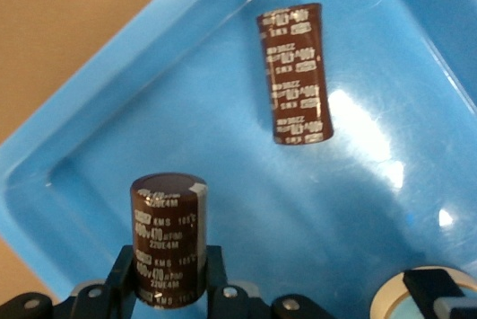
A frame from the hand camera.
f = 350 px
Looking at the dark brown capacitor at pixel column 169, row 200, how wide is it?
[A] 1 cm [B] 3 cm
B
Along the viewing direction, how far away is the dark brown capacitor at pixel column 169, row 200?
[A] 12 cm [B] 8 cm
A
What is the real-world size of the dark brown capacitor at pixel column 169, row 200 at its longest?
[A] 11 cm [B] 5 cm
B
